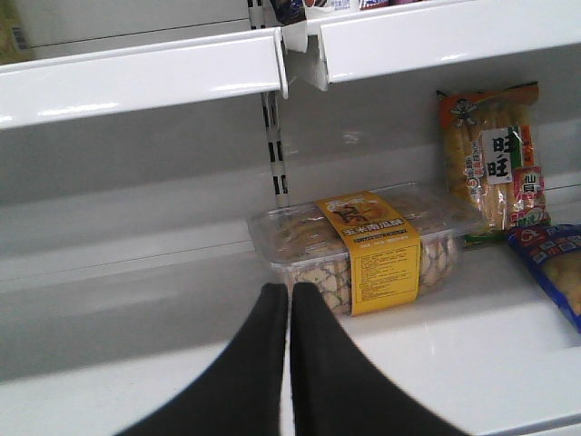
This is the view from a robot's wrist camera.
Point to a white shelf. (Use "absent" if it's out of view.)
(137, 300)
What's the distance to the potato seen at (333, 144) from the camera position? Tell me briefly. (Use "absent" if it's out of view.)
absent
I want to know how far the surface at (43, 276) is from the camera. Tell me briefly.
Looking through the camera, the surface at (43, 276) is about 63.8 cm away.
